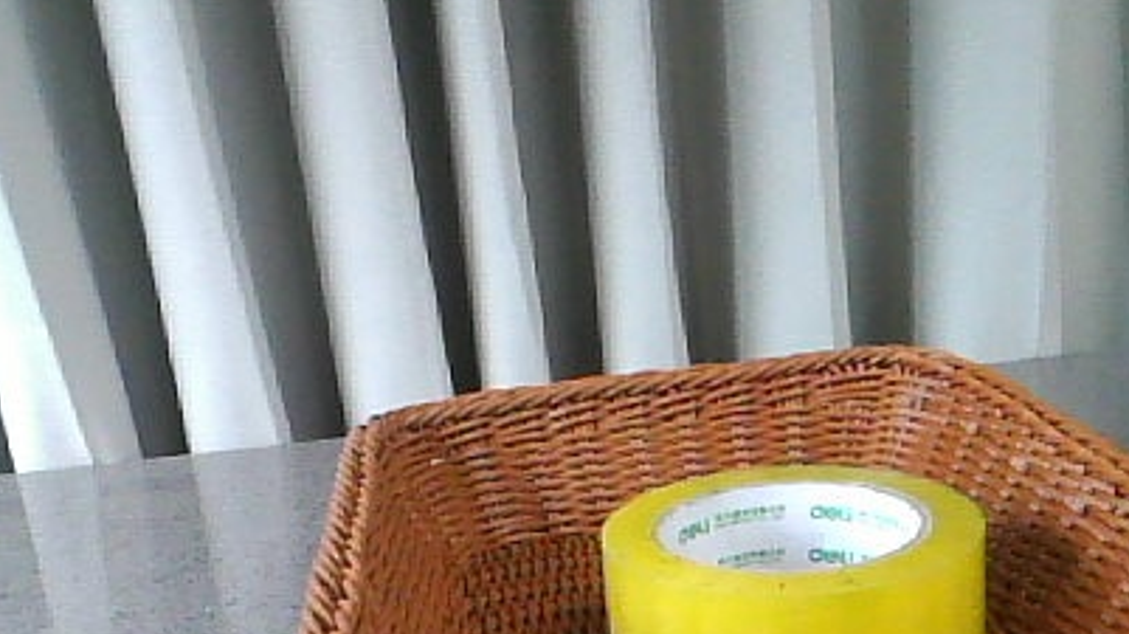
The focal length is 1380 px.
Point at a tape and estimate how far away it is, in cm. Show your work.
Location: (792, 604)
Edge pixels: (609, 612), (984, 612)
Size in the image = 984 - 609 = 375 px
True size ≈ 10.4 cm
Distance = focal length · true size / size in the image = 1380 · 10.4 / 375 = 38.3 cm
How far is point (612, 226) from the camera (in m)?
0.76
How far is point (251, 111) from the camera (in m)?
0.73
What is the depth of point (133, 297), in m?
0.76
